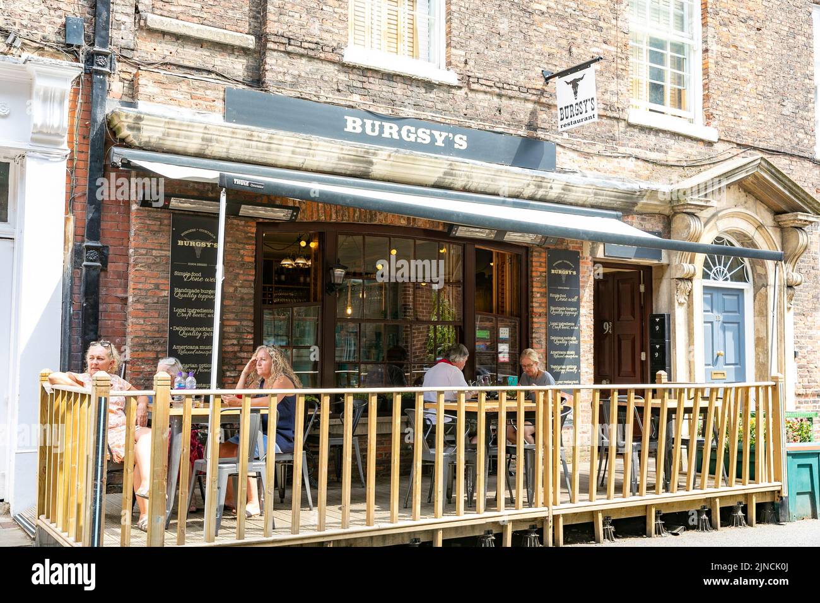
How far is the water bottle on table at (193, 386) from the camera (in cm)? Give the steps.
Endpoints: (188, 372), (197, 407)
Physical size ≈ 29.6 cm
Size in pixels = √((197 - 188)² + (407 - 372)²) = 36 px
Focal length ≈ 850 px
Depth = focal length × physical size / size in pixels = 850 × 29.6 / 36 = 698.9 cm
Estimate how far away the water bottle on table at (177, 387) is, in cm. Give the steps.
Endpoints: (181, 369), (176, 407)
Physical size ≈ 30.2 cm
Size in pixels = √((181 - 176)² + (407 - 369)²) = 38 px
Depth = focal length × physical size / size in pixels = 850 × 30.2 / 38 = 675.5 cm
